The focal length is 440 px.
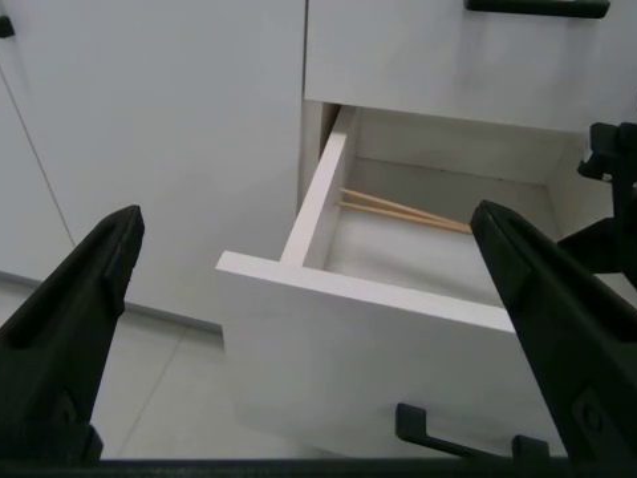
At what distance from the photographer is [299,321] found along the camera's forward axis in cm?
29.5

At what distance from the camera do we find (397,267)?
1.746 feet

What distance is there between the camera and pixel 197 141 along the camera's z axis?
0.51 metres

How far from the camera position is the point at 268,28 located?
419 mm

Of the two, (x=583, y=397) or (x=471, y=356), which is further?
(x=471, y=356)

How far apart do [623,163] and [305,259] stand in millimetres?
238

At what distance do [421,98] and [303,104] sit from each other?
120mm

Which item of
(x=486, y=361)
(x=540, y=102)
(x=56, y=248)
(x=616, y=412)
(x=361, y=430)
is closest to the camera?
(x=616, y=412)

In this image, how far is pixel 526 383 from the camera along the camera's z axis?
0.28 m

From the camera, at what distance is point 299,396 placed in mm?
362

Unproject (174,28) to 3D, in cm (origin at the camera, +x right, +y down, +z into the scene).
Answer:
(-14.8, -21.6, 43.4)

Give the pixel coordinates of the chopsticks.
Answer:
(404,211)

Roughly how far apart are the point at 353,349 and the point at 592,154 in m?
0.22

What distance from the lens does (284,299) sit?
0.926 feet

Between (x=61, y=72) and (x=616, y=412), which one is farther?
(x=61, y=72)

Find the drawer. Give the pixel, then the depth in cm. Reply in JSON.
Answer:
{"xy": [313, 218], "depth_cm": 38.5}

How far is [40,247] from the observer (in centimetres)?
69.7

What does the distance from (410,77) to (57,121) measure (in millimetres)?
437

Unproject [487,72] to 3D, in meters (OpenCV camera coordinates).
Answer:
(0.154, -0.152, 0.411)
